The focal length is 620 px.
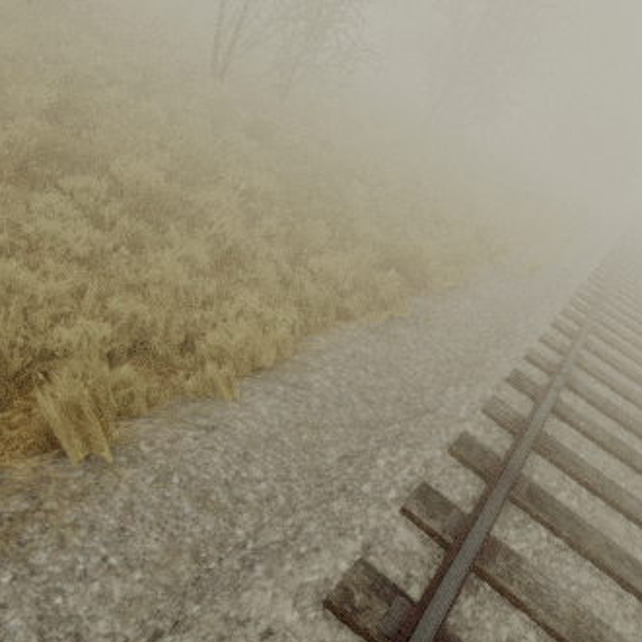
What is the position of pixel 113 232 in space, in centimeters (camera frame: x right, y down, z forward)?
(-199, -89, 639)

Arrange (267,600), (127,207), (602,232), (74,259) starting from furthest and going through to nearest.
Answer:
(602,232) → (127,207) → (74,259) → (267,600)

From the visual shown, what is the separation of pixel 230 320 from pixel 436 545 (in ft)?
8.65

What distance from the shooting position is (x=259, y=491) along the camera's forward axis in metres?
3.99

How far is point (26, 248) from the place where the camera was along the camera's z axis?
18.7 feet

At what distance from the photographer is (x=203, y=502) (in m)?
3.73

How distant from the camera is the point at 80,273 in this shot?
5960 mm

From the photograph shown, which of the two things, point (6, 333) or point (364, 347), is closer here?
point (6, 333)

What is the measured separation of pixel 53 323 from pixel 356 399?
239cm

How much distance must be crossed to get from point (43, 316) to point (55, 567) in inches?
84.5

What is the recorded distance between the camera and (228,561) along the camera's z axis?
136 inches

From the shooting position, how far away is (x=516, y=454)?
4909mm

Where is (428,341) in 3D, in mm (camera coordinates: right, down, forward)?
(1254, 222, 7021)

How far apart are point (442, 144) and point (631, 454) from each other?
20048 millimetres

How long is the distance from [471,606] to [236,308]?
10.3 feet

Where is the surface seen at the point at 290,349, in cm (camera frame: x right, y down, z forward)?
(-24, 24, 572)

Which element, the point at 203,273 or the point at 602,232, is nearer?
the point at 203,273

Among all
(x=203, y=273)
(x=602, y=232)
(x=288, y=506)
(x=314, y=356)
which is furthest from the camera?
(x=602, y=232)

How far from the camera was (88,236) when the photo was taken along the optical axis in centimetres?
624

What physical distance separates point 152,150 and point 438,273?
449 centimetres

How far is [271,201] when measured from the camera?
30.7ft
